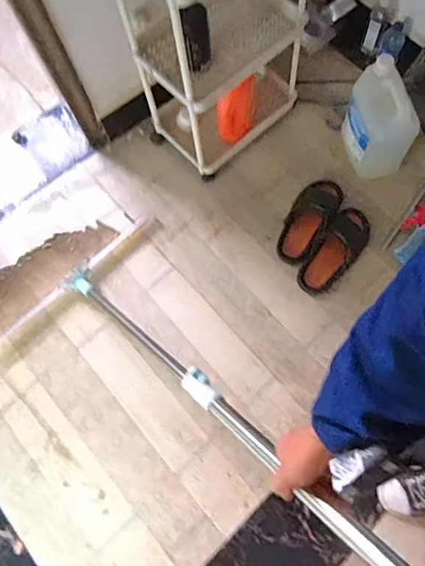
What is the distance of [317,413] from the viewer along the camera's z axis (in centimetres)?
43.5

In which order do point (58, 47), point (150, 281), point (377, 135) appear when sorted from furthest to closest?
1. point (150, 281)
2. point (377, 135)
3. point (58, 47)

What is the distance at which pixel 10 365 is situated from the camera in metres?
1.17

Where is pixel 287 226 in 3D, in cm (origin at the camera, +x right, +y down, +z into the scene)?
(18.3, -14.0, 114.7)

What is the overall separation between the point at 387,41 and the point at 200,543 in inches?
52.36

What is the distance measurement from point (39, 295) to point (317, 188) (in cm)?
73.1

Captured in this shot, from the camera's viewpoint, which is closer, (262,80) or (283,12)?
(283,12)

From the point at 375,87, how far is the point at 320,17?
0.44m

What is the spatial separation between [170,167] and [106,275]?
1.052 feet

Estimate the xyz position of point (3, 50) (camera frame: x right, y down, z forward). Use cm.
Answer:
(-65.8, -73.8, 151.3)

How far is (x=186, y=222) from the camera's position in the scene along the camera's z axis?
1.25 m

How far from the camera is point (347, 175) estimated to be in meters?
1.28

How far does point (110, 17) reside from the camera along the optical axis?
3.425 feet

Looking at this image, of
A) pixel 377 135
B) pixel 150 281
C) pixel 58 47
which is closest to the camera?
pixel 58 47

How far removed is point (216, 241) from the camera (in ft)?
4.04

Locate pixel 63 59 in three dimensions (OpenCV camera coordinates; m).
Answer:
(-0.320, -0.483, 1.020)

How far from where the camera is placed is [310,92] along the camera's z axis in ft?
4.17

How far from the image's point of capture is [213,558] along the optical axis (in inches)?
40.69

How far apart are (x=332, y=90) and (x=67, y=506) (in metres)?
1.21

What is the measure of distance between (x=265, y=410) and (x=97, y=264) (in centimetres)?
53.2

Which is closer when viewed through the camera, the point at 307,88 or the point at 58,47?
the point at 58,47

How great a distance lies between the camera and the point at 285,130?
4.144ft

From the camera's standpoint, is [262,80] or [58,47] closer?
[58,47]
